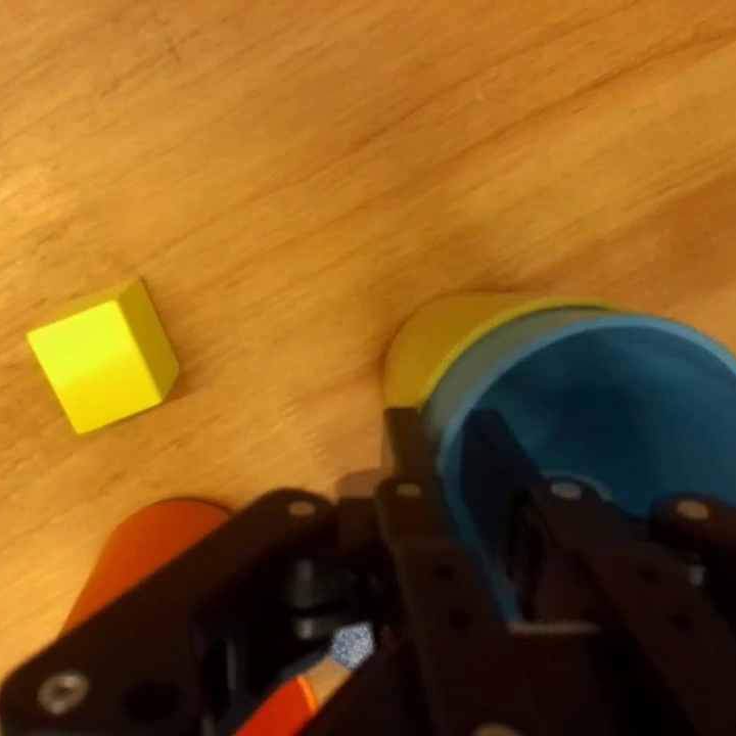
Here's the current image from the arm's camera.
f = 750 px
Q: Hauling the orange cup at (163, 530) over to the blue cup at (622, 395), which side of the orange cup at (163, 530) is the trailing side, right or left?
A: left
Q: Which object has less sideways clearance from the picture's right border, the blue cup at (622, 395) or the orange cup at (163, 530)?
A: the blue cup
